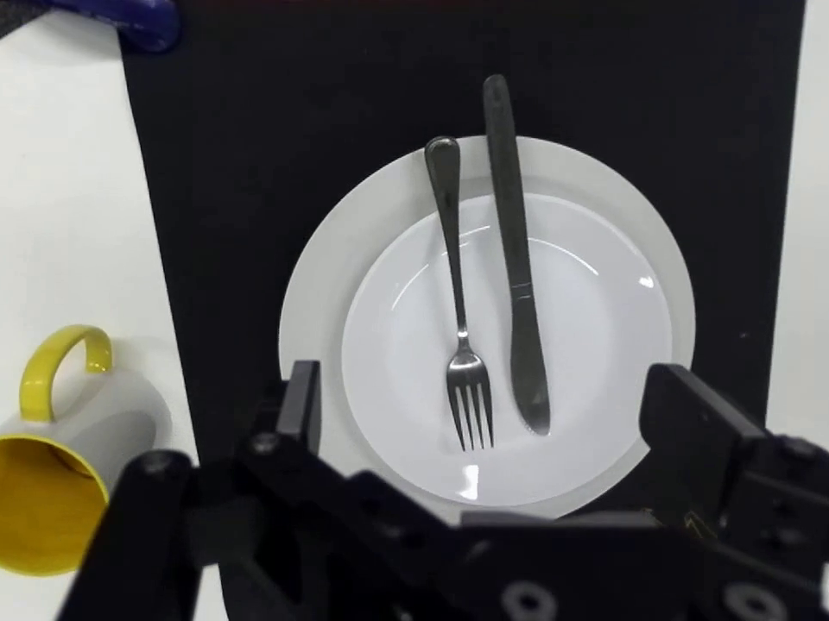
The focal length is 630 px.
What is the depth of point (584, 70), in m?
0.344
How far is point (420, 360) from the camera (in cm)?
37.5
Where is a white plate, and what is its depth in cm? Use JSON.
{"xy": [389, 201], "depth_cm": 34.5}
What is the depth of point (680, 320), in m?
0.356
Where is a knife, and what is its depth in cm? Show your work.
Pixel: (528, 363)
Edge pixels: (491, 76), (535, 432)
Size in the image = √((535 − 491)² + (432 − 76)²) = 359 px
Physical size ≈ 20.5 cm
Depth = focal length × physical size / size in the image = 630 × 20.5 / 359 = 36.0 cm
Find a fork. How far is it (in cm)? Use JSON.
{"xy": [465, 376], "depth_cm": 37.6}
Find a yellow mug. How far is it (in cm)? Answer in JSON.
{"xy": [36, 475], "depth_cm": 37.4}
